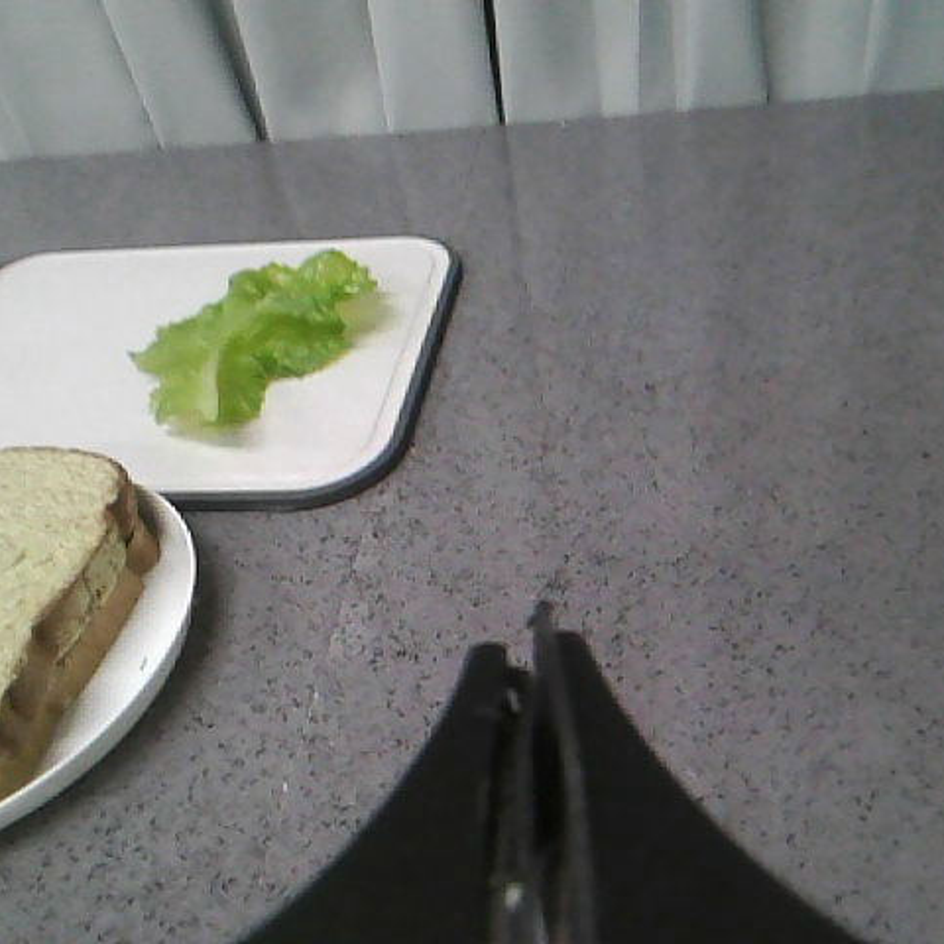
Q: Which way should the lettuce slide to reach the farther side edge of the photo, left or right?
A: right
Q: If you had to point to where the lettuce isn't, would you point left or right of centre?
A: right
